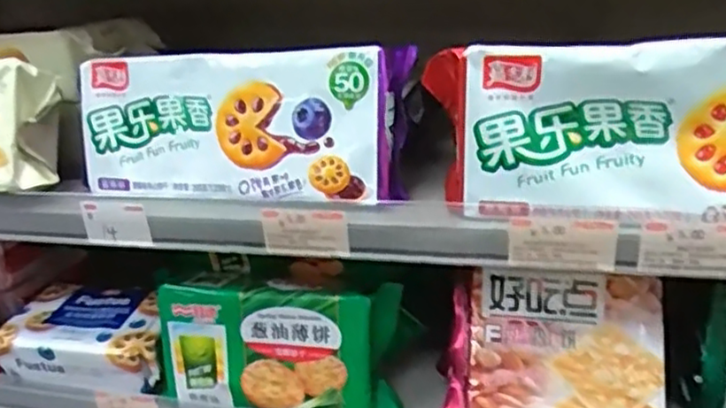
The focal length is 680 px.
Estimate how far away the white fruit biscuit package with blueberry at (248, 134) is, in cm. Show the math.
Edge pixels: (81, 123), (407, 126)
Actual size ≈ 21.5 cm
Apparent size = √((407 − 81)² + (126 − 123)²) = 326 px
Depth = focal length × actual size / apparent size = 680 × 21.5 / 326 = 44.8 cm
